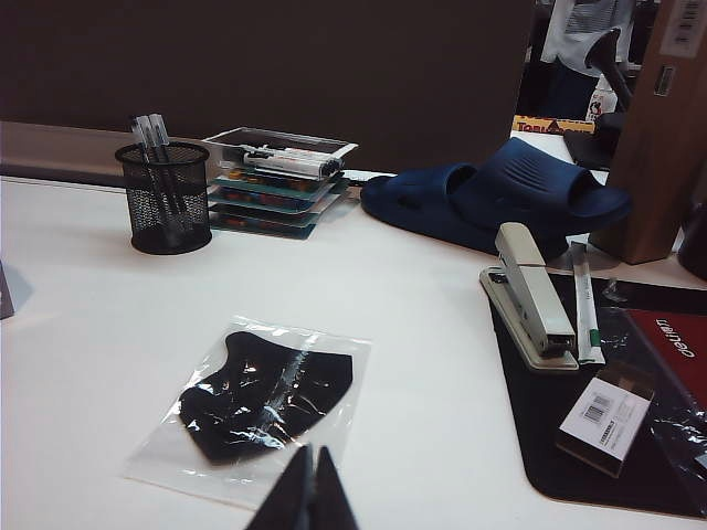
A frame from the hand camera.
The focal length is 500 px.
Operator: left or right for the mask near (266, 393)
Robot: left
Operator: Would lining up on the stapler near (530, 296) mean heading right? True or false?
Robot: true
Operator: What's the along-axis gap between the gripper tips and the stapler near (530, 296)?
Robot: 0.271 m
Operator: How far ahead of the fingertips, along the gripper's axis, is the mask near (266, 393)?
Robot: 0.186 m
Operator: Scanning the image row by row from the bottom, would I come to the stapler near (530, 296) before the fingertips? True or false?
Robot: false
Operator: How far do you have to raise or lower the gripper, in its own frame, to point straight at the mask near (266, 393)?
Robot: 0.177 m down
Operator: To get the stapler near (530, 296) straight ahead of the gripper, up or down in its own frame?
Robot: down
